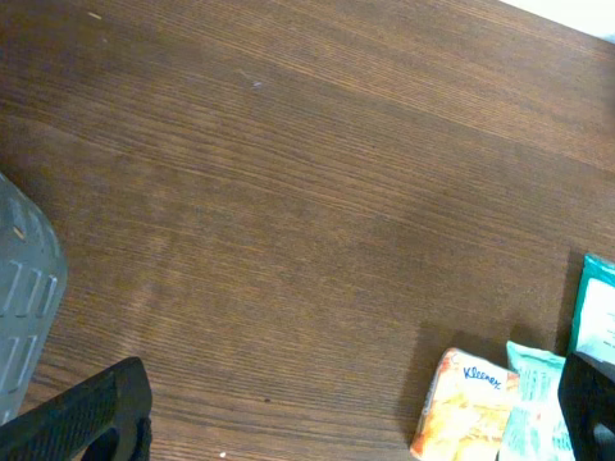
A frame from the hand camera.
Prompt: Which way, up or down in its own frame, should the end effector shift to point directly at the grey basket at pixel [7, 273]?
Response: down

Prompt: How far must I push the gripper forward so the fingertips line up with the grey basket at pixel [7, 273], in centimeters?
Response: ~8.8 cm

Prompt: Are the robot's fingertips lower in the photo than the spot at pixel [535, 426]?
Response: no

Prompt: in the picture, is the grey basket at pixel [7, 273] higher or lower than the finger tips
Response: higher

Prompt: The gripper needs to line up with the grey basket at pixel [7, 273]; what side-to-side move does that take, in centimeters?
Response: 15.9 cm to the left

